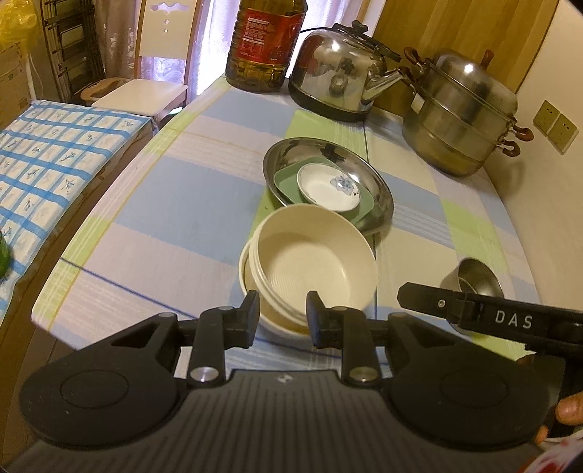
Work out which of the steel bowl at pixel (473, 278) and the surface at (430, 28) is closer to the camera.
the steel bowl at pixel (473, 278)
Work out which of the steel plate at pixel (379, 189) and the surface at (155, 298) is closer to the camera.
the surface at (155, 298)
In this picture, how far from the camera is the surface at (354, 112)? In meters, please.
0.596 meters
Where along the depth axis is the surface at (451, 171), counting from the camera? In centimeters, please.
57.2 centimeters
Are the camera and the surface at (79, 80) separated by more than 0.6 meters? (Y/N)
Y
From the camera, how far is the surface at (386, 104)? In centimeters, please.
72.1 centimeters
